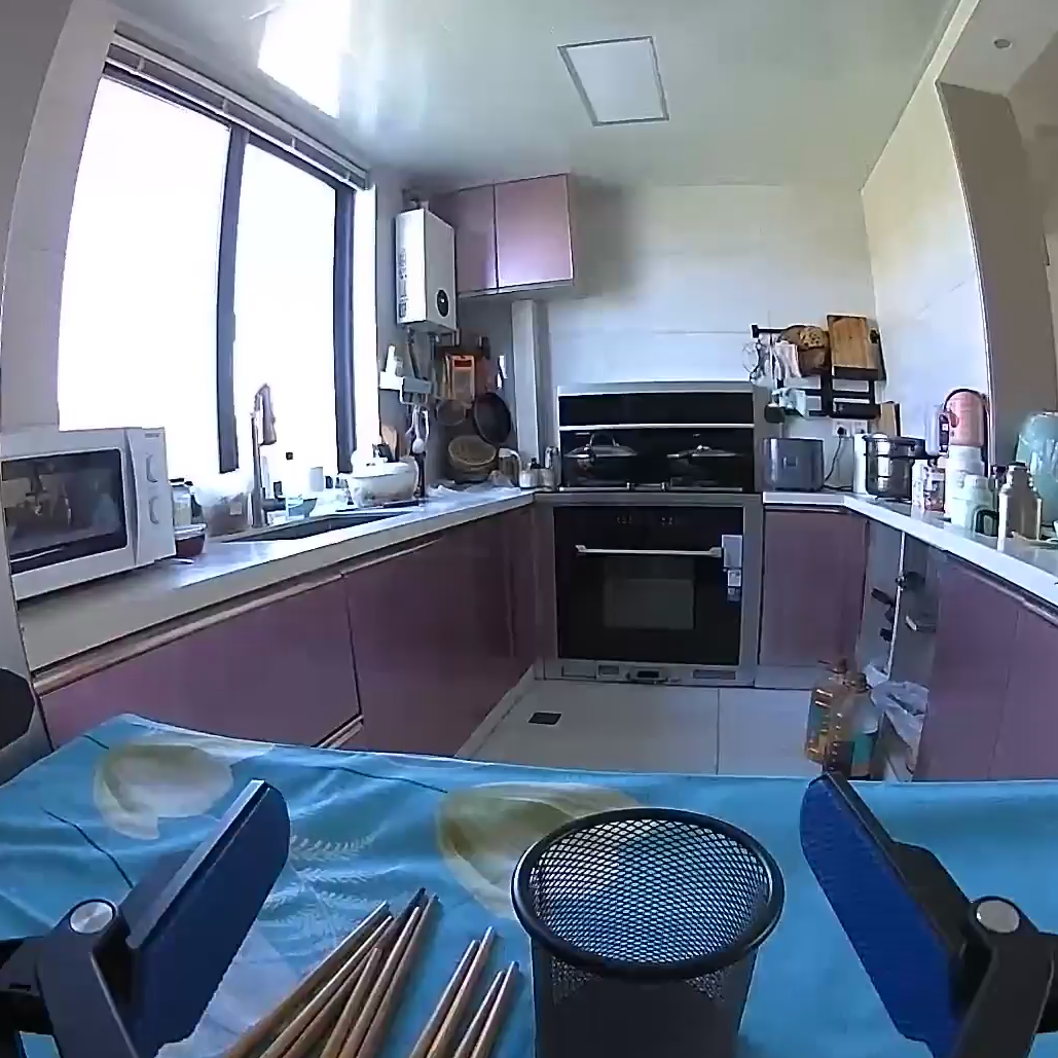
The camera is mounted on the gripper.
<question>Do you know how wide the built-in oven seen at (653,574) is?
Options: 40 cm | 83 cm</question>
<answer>83 cm</answer>
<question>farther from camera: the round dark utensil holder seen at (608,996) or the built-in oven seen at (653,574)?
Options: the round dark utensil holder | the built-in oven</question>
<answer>the built-in oven</answer>
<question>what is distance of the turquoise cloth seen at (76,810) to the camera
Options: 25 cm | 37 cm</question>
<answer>37 cm</answer>
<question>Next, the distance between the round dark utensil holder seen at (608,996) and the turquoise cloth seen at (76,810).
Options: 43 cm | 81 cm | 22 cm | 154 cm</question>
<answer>43 cm</answer>
